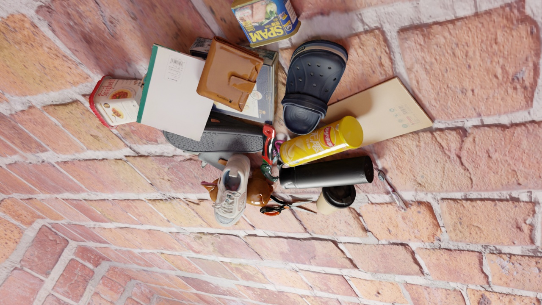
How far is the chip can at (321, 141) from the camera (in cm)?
90.6
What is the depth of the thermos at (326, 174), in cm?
99.6
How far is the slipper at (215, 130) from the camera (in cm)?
99.1
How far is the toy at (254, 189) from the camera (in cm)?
116.8
